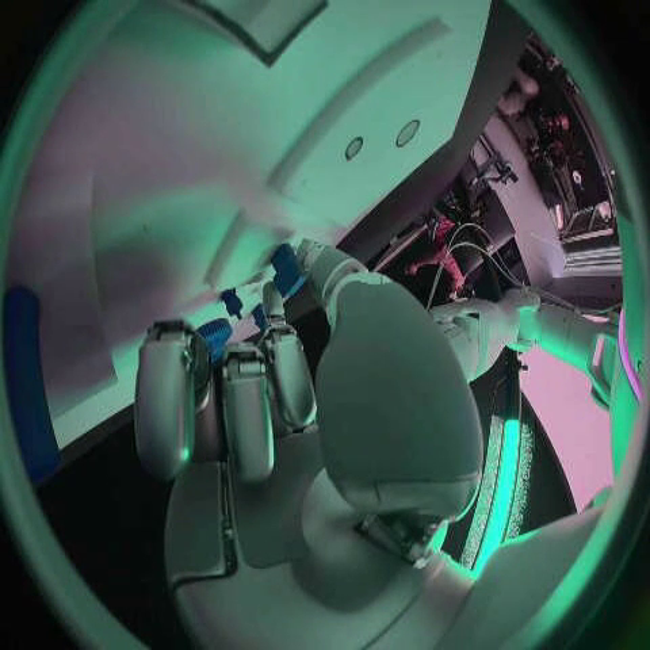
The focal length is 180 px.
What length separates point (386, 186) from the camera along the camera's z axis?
0.158 metres

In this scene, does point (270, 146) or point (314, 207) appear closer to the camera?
point (270, 146)

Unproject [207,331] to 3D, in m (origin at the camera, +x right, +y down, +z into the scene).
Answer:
(-0.104, 0.005, 0.149)

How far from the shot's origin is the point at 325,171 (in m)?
0.087

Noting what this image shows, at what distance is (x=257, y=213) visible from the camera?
0.086m

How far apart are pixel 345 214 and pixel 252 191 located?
102 mm

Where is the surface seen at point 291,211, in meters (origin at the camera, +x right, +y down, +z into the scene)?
(-0.018, -0.057, 0.106)

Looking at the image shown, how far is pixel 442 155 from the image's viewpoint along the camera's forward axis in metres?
0.177

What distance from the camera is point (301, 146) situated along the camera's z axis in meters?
0.068

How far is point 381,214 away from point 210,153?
0.247 m

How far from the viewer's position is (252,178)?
0.226ft

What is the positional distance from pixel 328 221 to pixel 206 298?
0.113 metres

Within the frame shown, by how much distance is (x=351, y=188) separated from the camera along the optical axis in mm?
122

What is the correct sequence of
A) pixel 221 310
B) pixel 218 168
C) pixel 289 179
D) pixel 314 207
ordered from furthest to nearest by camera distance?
pixel 221 310 → pixel 314 207 → pixel 289 179 → pixel 218 168

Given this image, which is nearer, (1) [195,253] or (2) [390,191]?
(1) [195,253]

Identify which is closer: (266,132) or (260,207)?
(266,132)

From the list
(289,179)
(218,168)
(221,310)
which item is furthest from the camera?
(221,310)

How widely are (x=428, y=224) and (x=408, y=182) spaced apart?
1.263 m

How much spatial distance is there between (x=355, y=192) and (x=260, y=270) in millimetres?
90

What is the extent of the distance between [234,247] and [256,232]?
0.014 meters

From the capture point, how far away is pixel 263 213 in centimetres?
8.9

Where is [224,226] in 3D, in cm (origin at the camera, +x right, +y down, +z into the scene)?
(-5.0, -4.0, 8.1)

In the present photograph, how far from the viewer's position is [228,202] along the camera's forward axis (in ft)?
0.231
